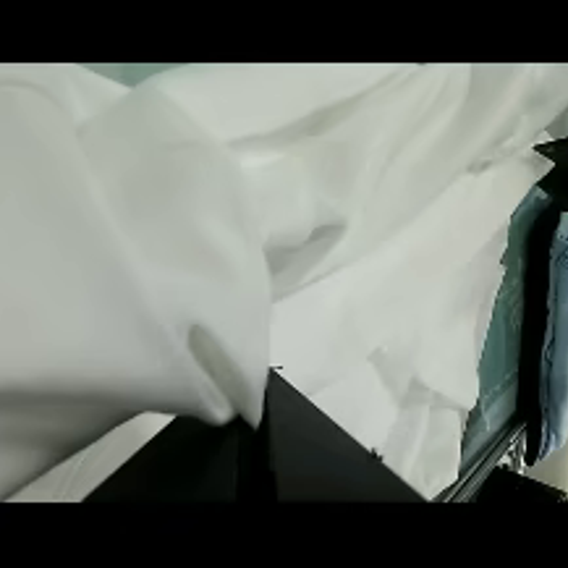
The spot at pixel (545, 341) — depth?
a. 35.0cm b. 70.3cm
b. 70.3cm
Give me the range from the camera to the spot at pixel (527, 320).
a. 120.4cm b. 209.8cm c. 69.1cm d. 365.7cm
c. 69.1cm
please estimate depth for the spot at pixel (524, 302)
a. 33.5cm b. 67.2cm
b. 67.2cm
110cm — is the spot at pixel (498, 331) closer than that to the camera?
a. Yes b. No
a. Yes
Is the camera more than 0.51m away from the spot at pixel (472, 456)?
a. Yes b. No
a. Yes
